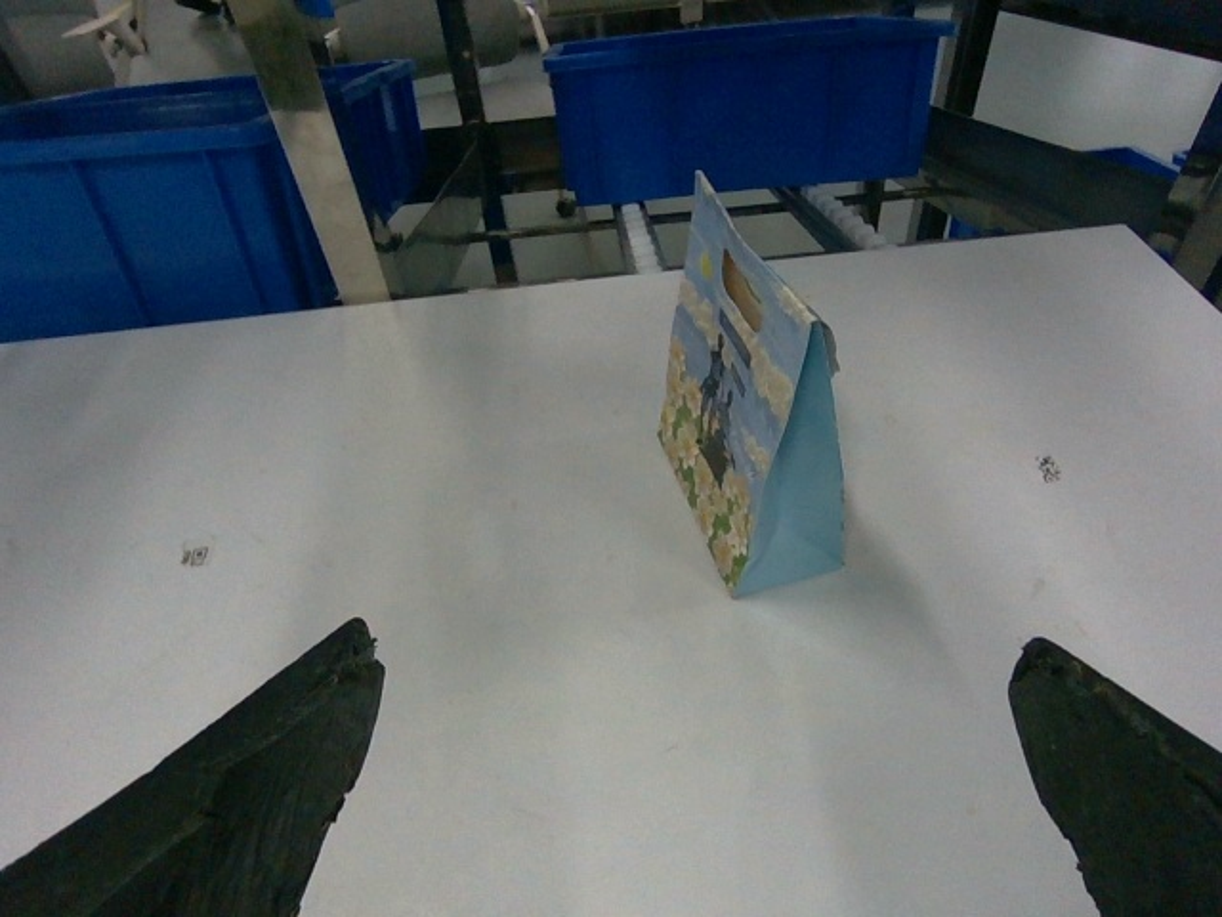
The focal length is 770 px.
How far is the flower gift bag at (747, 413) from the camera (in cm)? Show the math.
Real span ≈ 16.1 cm
Edge pixels: (735, 231), (760, 589)
Span in the image = sqrt((760 - 735)^2 + (589 - 231)^2) = 359 px
Distance from the camera = focal length * real span / span in the image = 770 * 16.1 / 359 = 34.5 cm
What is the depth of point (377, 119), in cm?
93.1
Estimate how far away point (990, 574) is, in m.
0.361
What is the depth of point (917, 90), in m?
0.913
